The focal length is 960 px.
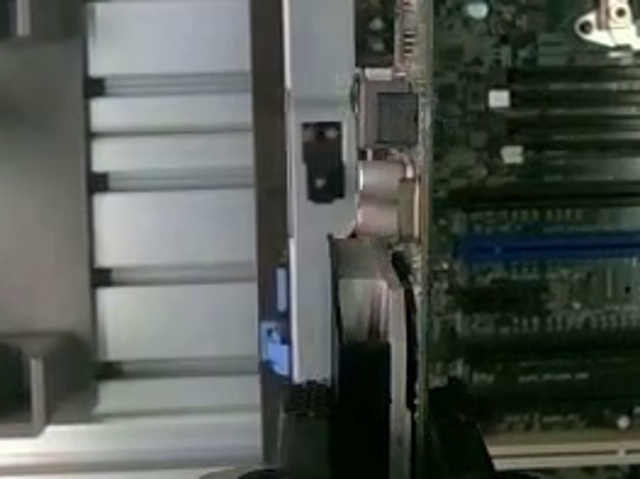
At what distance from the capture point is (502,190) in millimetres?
384

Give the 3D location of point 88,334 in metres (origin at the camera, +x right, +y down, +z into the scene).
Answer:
(-0.096, 0.039, 0.409)

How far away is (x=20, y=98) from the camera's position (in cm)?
39.2

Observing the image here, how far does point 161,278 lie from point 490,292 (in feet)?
0.448

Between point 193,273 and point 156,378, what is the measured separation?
0.047 meters

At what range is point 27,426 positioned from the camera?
0.376 metres

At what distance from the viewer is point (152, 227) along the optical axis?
406 millimetres

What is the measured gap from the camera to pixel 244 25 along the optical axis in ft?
1.286

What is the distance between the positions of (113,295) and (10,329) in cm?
4.4

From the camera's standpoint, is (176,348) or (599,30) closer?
(599,30)

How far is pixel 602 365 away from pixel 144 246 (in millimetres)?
195

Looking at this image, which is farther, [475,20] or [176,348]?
[176,348]

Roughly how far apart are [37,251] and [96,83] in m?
0.074

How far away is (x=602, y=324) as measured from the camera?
39.5cm

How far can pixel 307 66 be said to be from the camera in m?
0.229

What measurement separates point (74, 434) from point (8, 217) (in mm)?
96

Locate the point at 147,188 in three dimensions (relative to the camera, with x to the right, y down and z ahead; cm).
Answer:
(-7.2, -2.2, 40.4)

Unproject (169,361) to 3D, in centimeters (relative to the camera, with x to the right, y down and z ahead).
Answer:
(-6.4, 5.1, 41.5)

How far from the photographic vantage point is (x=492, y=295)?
391 mm

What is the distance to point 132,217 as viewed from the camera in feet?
1.330
